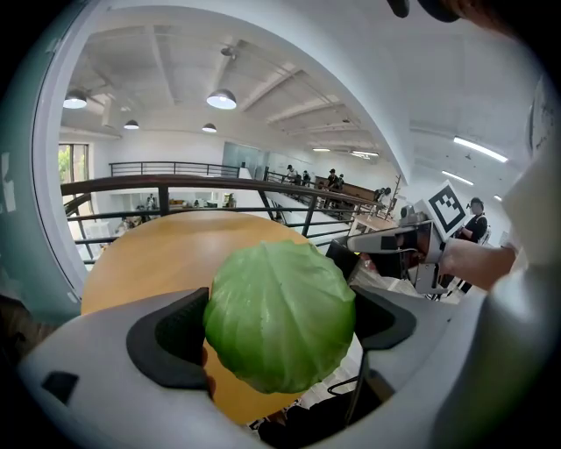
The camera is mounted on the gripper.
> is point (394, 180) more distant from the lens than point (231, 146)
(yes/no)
No.
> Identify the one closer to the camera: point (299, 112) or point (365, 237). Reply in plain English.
Depth-wise, of point (299, 112) and point (365, 237), the nearer is point (365, 237).
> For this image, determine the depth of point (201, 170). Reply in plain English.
The distance between the lens and point (201, 170) is 19.1 ft.
